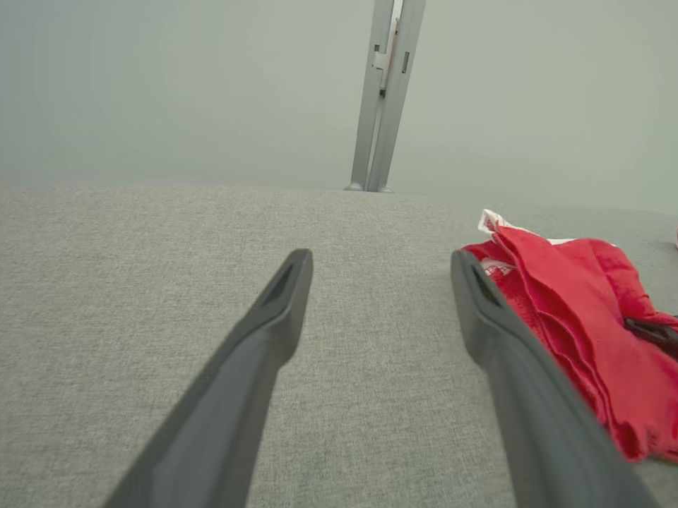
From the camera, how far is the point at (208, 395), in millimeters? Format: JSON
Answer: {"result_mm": 63}
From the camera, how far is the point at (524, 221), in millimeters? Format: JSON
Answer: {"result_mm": 394}
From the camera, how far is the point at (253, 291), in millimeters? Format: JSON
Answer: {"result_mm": 245}
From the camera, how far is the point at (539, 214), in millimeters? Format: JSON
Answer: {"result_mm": 422}
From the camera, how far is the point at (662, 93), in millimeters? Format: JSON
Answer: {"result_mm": 659}
